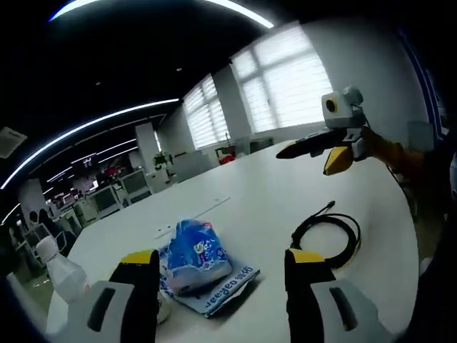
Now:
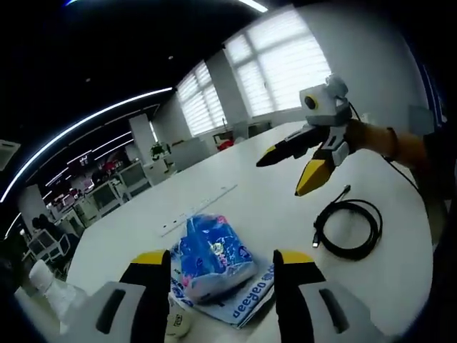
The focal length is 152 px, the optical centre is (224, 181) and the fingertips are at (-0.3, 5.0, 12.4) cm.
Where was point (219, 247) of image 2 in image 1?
[200, 246]
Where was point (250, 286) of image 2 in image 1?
[223, 283]
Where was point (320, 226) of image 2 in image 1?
[297, 237]
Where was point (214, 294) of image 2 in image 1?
[193, 287]
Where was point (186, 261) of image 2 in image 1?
[172, 257]
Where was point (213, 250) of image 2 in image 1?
[195, 249]
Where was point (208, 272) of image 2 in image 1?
[187, 264]
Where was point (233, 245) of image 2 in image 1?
[213, 246]
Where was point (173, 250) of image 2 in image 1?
[163, 250]
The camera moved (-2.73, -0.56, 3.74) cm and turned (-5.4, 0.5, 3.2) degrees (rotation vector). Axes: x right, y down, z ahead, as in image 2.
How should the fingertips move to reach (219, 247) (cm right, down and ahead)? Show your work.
Match in image 1: (200, 246)
Lens distortion: too large to triangulate
Estimated depth ≈ 19.8 cm
Right of the camera ≈ -0.8 cm
Down from the camera ≈ 9.1 cm
From the fingertips = (right, down, depth) - fingertips = (-0.8, 9.1, 19.8) - (-0.3, 5.0, 12.4) = (-0.5, 4.1, 7.4) cm
Would the fingertips close on that exact spot? no
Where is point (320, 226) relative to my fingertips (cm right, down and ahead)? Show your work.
Match in image 1: (297, 237)
Lens distortion: too large to triangulate
Estimated depth ≈ 21.0 cm
Right of the camera ≈ 16.0 cm
Down from the camera ≈ 7.6 cm
From the fingertips = (right, down, depth) - fingertips = (16.0, 7.6, 21.0) - (-0.3, 5.0, 12.4) = (16.3, 2.6, 8.6) cm
Would the fingertips close on that exact spot? no
